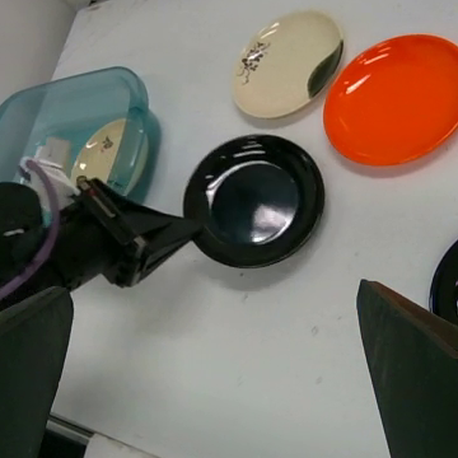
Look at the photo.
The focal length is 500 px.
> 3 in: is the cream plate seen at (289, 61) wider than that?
yep
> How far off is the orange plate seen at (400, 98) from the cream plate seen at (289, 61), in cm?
16 cm
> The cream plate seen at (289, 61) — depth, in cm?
62 cm
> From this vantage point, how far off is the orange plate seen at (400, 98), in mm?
511 mm
